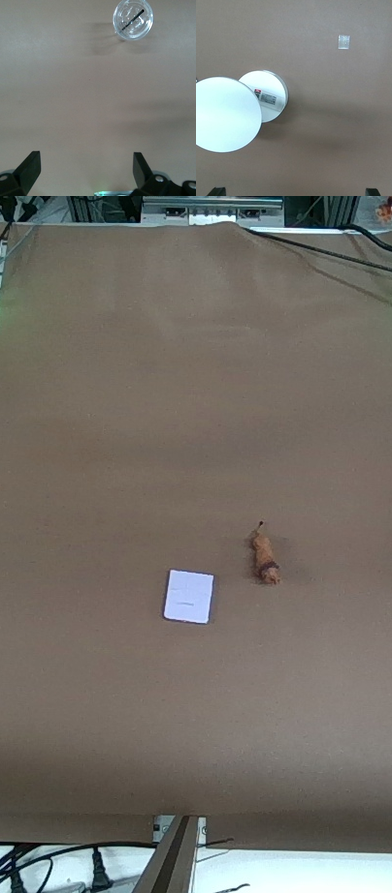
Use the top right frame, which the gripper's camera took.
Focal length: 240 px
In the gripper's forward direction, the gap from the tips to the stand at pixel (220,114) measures 18.6 cm.
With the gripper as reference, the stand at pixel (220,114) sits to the left.
